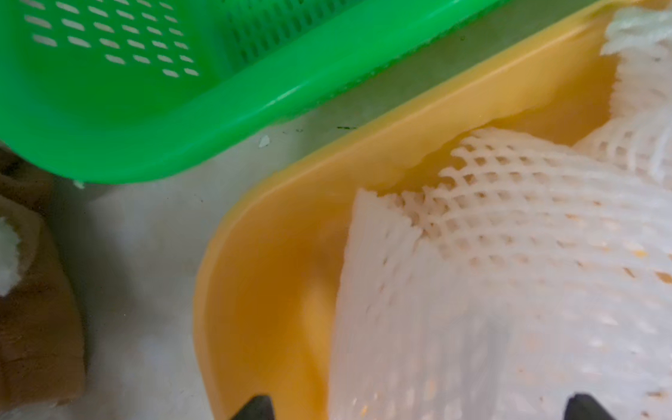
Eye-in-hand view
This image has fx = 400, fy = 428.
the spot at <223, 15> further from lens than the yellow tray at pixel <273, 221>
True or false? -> True
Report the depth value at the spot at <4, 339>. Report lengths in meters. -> Roughly 0.204 m
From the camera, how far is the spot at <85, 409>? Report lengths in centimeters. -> Roughly 26.1 cm
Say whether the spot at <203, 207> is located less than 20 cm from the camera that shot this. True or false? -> False
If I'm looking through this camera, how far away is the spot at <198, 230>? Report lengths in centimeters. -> Roughly 23.8 cm
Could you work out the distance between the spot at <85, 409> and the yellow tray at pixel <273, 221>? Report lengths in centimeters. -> Roughly 17.8 cm
